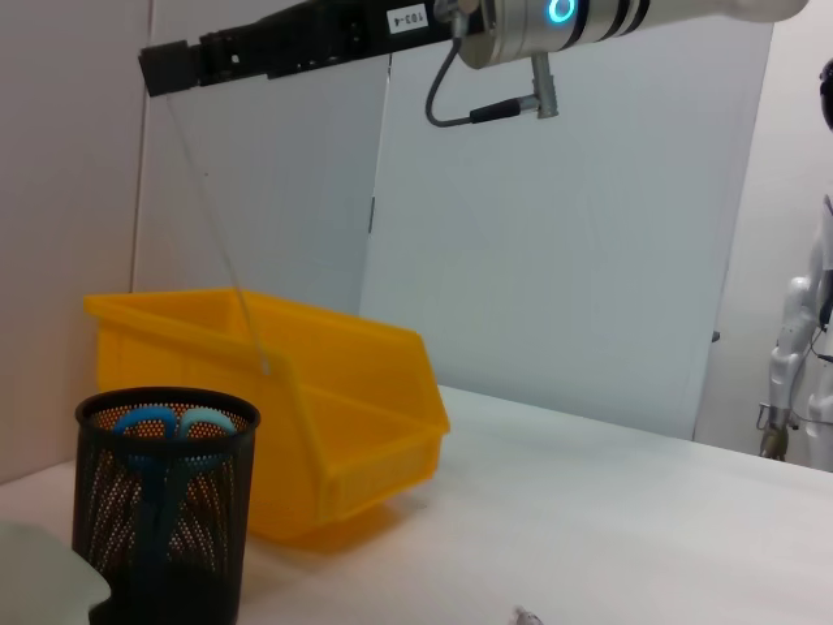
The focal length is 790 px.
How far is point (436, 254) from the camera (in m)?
0.930
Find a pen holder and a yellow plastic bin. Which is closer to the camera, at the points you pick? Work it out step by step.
Pen holder: pixel (160, 498), depth ≈ 34.3 cm
Yellow plastic bin: pixel (354, 426), depth ≈ 58.1 cm
Comparison: 34.3 < 58.1
Closer: pen holder
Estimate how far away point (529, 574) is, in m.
0.485
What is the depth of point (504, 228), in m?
0.899
